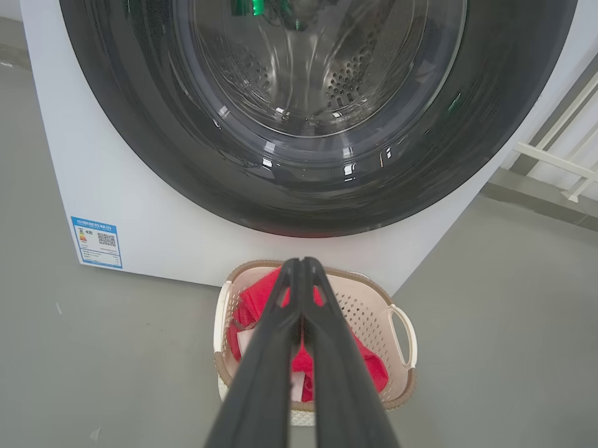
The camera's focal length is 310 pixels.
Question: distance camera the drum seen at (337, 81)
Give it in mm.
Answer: 386 mm

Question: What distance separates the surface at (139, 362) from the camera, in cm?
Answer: 47.7 cm

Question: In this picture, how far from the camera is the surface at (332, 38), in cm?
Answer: 35.4 cm

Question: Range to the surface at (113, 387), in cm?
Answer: 44.3 cm

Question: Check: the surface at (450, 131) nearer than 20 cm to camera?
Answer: No

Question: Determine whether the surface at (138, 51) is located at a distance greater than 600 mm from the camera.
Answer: No

